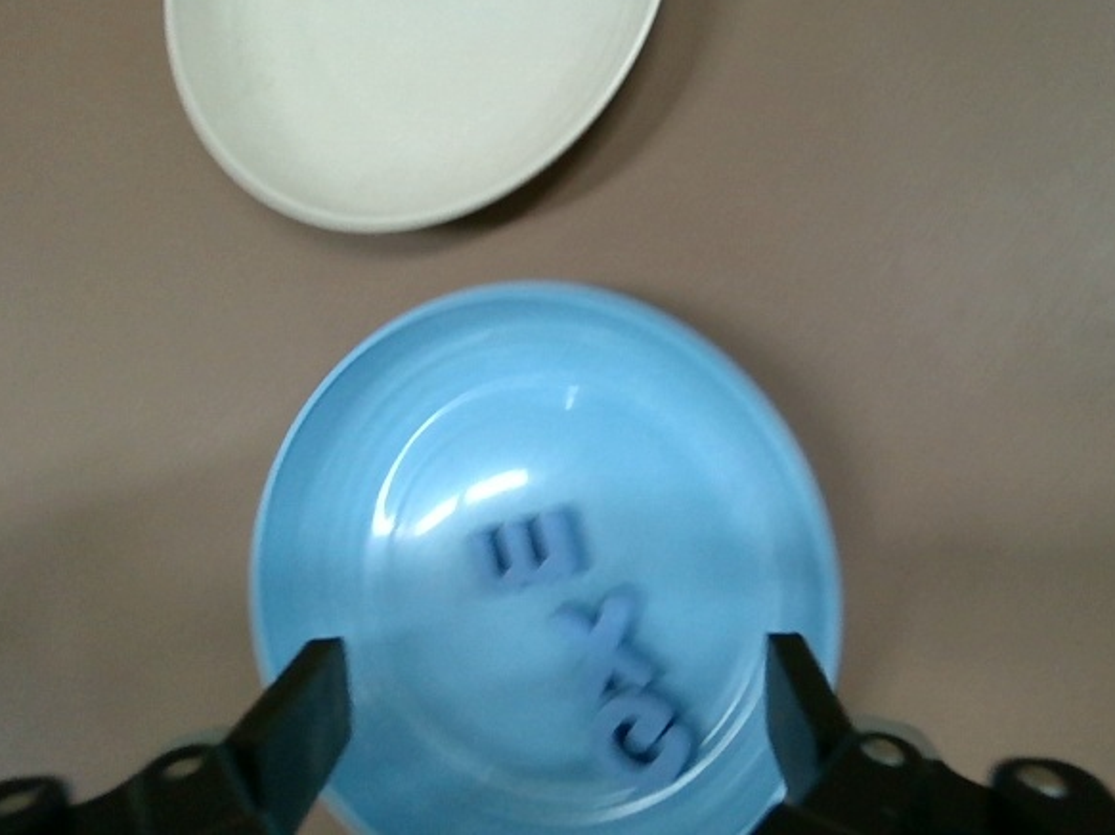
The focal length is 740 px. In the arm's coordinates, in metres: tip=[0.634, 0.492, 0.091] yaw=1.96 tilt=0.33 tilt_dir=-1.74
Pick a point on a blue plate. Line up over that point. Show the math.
Blue plate: at (551, 520)
Where the gripper would land: (645, 574)
Gap right in the image ≈ -0.032 m
Gap up in the image ≈ 0.017 m
Image right, in the arm's axes = (cos(yaw), sin(yaw)) = (cos(1.96), sin(1.96)) = (-0.379, 0.925)
Image up, in the arm's axes = (-sin(yaw), cos(yaw)) = (-0.925, -0.379)
Move = gap right * image right + gap up * image up = -0.032 * (-0.379, 0.925) + 0.017 * (-0.925, -0.379) = (-0.004, -0.036) m
New position = tip + move = (0.634, 0.492) + (-0.004, -0.036) = (0.630, 0.456) m
Distance to move = sqrt((-0.004)^2 + (-0.036)^2) = 0.036 m
Already lined up (within 0.02 m)? 0.036 >= 0.02, so no
